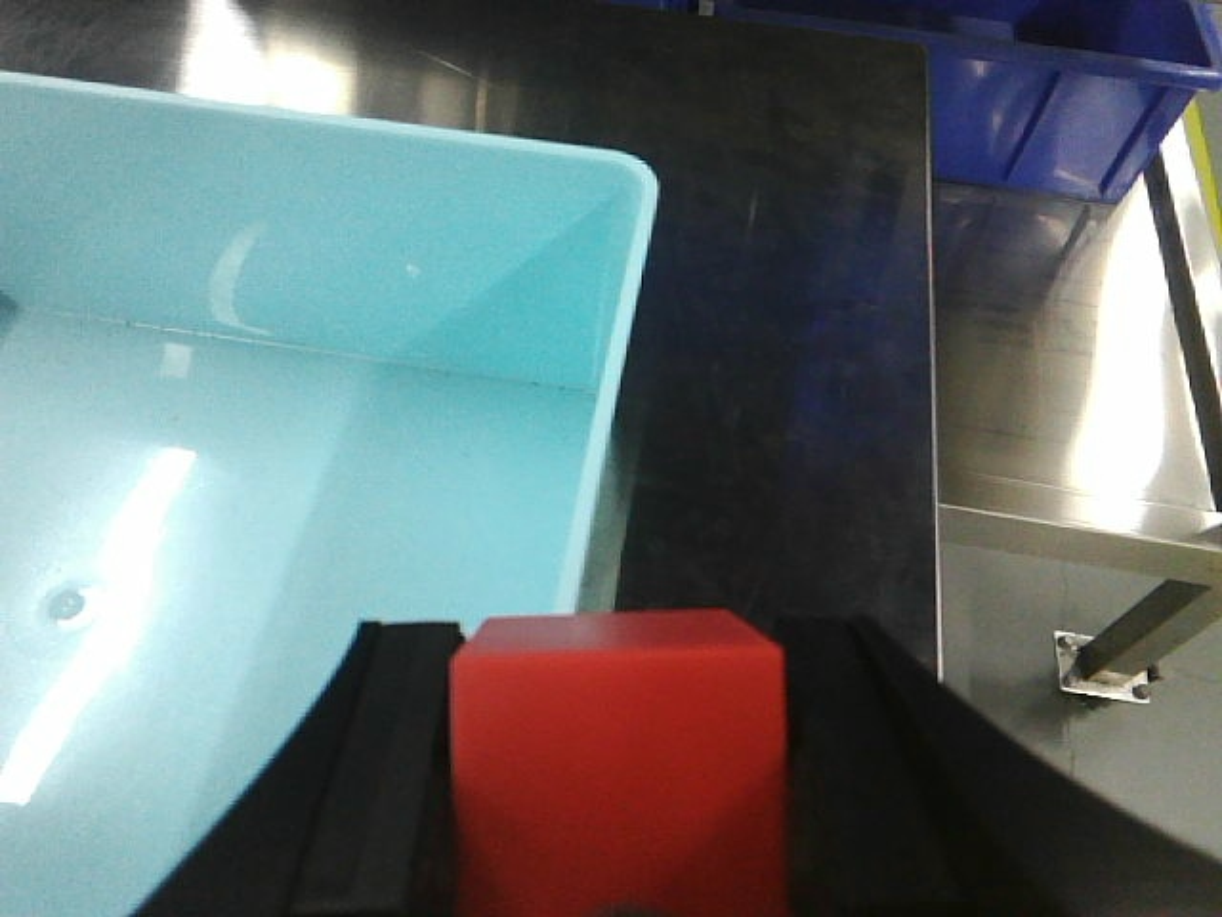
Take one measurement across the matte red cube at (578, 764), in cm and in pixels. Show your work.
Physical size ≈ 3.3 cm
Edges: (453, 764), (783, 764)
Apparent size = 783 − 453 = 330 px
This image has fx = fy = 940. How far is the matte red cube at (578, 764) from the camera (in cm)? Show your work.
Depth = focal length × physical size ÷ apparent size = 940 × 3.3 ÷ 330 = 9.4 cm
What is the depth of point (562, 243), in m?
0.289
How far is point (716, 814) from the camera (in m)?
0.095
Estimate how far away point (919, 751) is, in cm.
8.6
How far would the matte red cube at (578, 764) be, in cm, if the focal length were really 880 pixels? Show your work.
Depth = focal length × physical size ÷ apparent size = 880 × 3.3 ÷ 330 = 8.8 cm
